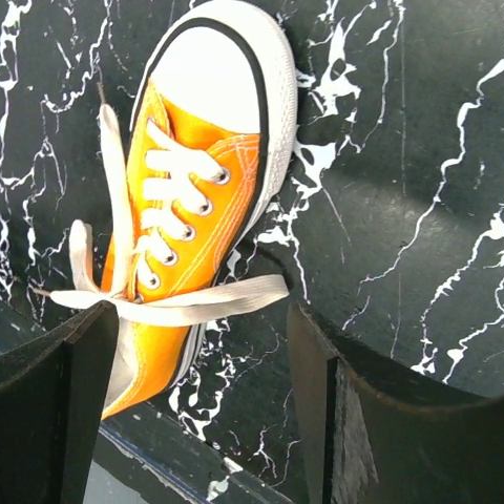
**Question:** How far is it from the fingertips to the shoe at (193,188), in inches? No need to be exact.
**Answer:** 3 in

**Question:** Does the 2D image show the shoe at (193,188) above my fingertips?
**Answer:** yes

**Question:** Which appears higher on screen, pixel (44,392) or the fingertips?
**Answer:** the fingertips

